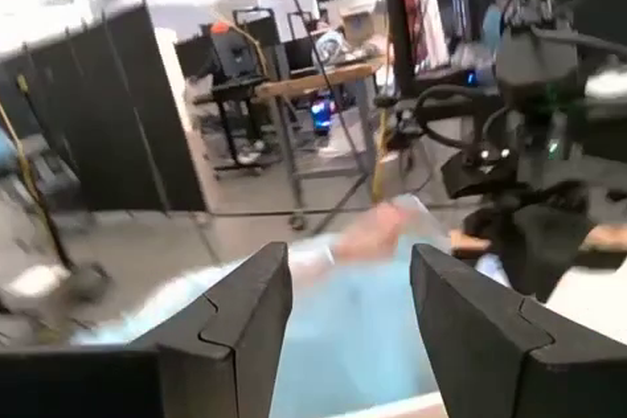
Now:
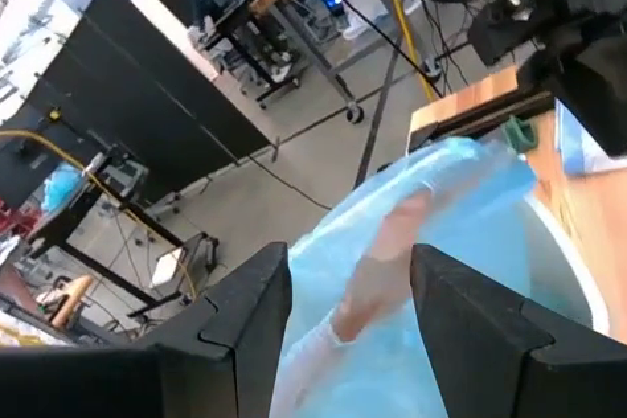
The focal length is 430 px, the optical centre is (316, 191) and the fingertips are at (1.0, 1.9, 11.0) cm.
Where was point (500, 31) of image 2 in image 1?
[469, 173]
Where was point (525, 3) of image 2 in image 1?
[490, 161]
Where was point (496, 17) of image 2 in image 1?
[469, 161]
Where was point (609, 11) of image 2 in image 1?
[542, 189]
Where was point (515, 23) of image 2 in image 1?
[479, 172]
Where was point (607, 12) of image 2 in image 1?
[540, 191]
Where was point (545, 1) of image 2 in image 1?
[504, 166]
